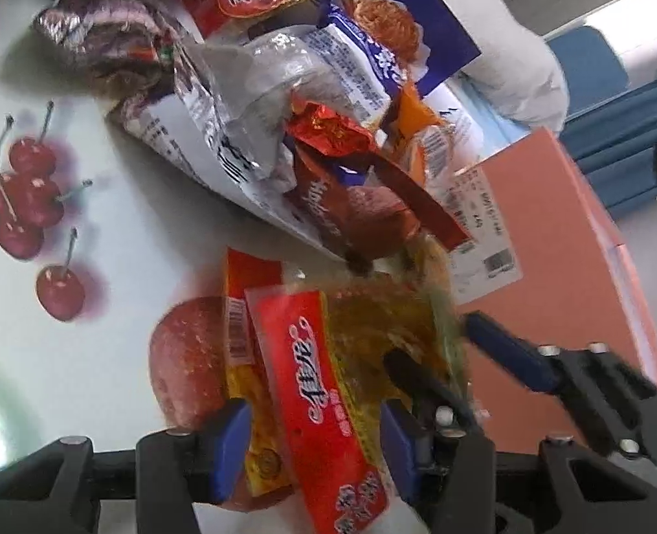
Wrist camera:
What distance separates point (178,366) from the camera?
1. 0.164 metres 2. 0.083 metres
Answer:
1
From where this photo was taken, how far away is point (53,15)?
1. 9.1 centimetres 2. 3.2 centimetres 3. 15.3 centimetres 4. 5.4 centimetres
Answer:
3
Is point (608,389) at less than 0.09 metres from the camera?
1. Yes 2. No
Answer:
2
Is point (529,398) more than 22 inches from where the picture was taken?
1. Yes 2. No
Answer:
2
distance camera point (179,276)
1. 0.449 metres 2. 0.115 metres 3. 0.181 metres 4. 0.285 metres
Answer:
3
